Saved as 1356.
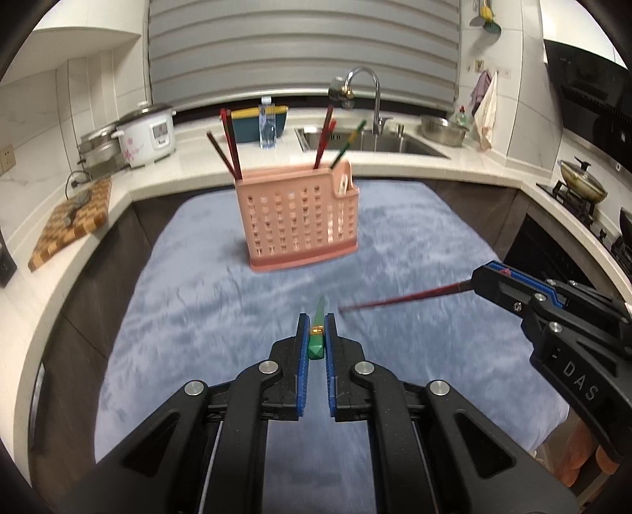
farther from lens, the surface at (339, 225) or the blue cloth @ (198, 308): The surface at (339, 225).
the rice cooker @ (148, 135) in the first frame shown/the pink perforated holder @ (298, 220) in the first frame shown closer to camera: The pink perforated holder.
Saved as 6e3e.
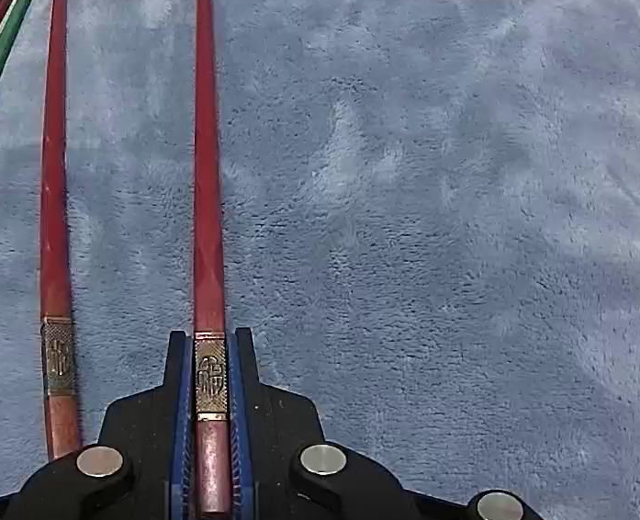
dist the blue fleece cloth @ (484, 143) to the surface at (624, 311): 0.061 m.
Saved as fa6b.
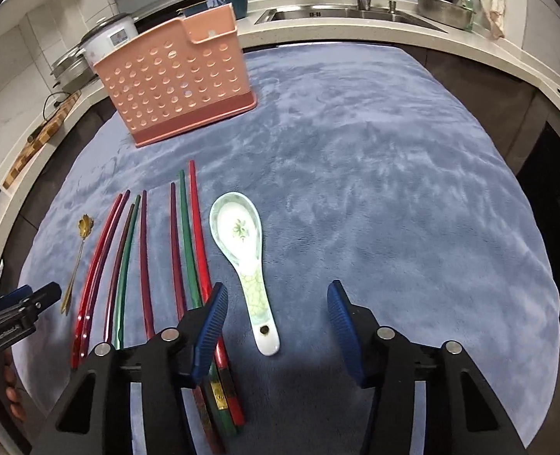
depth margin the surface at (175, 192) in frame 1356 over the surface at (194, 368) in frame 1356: 0.365 m.
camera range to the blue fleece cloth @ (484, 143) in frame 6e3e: 0.155 m.
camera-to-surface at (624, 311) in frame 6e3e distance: 0.133 m.
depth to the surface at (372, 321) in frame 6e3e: 0.132 m.
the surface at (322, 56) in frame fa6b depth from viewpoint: 0.356 m.
